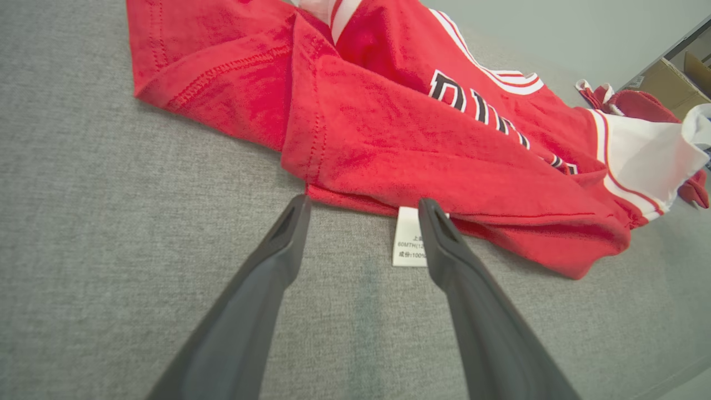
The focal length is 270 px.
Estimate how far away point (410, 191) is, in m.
0.13
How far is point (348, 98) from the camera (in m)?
0.13
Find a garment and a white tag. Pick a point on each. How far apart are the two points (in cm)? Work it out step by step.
Garment: at (361, 92), depth ≈ 13.3 cm
White tag: at (408, 249), depth ≈ 13.3 cm
Difference across the image ≈ 8.0 cm
Depth difference = 13.3 − 13.3 = 0.0 cm
Straight-line distance = √(difference across the image² + depth difference²) = √(8.0² + 0.0²) = 8.0 cm
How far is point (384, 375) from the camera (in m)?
0.11
